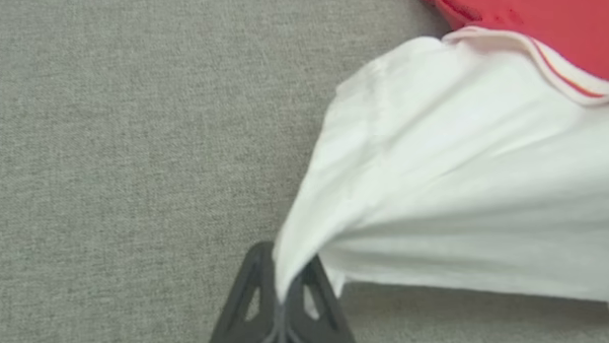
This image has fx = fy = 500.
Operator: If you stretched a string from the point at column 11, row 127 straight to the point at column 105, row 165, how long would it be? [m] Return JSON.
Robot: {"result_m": 0.044}
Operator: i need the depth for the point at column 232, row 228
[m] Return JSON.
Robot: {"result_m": 0.175}
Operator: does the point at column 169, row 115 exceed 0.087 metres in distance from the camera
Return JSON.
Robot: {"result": true}
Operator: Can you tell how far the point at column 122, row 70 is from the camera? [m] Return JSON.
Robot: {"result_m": 0.212}
